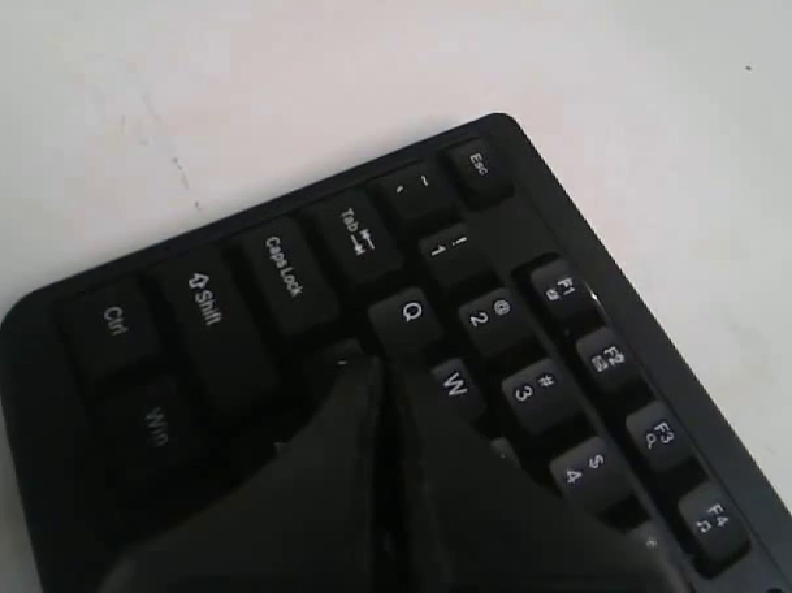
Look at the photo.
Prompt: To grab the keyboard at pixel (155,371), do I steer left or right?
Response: The keyboard is positioned to the gripper's left.

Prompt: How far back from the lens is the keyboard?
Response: The distance from the camera to the keyboard comes out to 134 millimeters.

